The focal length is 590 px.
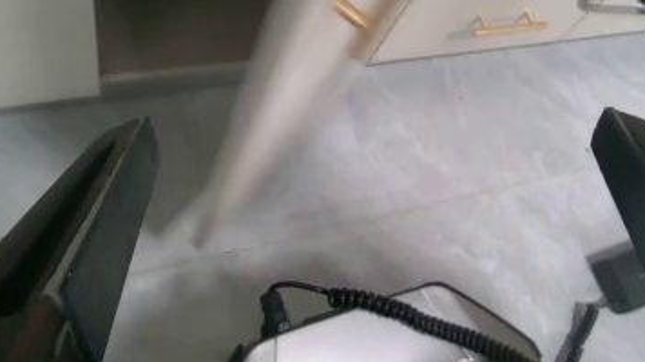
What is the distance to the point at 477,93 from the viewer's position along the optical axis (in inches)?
43.27

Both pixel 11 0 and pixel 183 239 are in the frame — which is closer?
pixel 11 0

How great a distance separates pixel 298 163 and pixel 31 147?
386 mm

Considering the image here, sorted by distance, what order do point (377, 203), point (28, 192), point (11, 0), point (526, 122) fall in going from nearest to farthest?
point (11, 0)
point (28, 192)
point (377, 203)
point (526, 122)

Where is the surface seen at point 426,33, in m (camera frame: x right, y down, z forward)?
(0.159, -0.225, 0.888)

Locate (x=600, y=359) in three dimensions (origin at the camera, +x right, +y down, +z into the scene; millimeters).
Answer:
(469, 300, 991)

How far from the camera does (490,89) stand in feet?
3.641

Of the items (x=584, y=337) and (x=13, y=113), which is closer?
(x=13, y=113)

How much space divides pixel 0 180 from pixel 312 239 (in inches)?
17.48

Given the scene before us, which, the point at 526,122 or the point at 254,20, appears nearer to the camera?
the point at 254,20

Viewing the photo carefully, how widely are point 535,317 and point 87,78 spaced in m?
0.788

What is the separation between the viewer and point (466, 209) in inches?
40.21

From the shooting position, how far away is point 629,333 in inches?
40.30

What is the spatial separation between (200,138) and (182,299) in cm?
24.0

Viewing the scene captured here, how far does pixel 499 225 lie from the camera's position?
103.2cm

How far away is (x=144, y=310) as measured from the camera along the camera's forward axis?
82.4 cm

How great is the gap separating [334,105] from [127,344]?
1.603 feet

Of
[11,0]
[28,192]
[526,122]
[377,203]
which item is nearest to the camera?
[11,0]

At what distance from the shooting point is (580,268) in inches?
41.62

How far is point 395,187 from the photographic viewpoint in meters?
0.992

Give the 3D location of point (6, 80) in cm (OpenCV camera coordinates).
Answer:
(-36.3, -11.6, 68.3)

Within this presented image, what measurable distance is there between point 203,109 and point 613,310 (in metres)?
0.773

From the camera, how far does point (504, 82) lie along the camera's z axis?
44.36 inches
